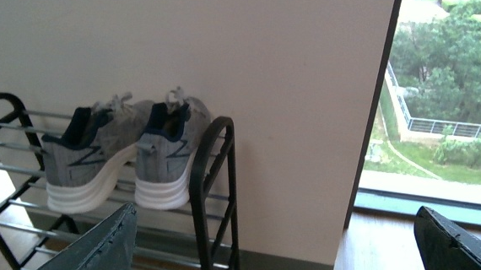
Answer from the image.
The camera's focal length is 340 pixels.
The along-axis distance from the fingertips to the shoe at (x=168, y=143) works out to 27.4 cm.
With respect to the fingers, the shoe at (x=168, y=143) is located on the left.
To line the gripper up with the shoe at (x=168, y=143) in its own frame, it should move 10.6 cm left and 13.8 cm down.
